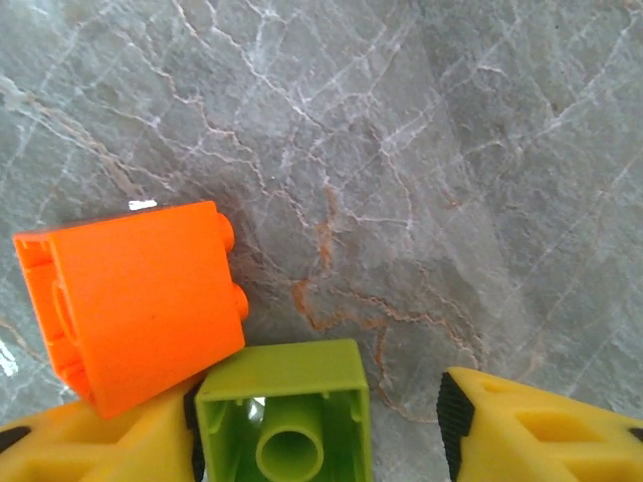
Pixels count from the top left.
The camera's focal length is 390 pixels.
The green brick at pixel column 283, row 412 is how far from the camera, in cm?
Close to 8 cm.

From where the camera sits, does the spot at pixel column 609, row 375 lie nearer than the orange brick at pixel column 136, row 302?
no

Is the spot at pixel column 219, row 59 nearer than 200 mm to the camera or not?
yes

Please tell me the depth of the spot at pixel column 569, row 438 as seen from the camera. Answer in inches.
3 in from the camera.

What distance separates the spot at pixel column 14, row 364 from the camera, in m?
About 0.09 m from the camera.

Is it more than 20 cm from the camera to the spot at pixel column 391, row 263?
no

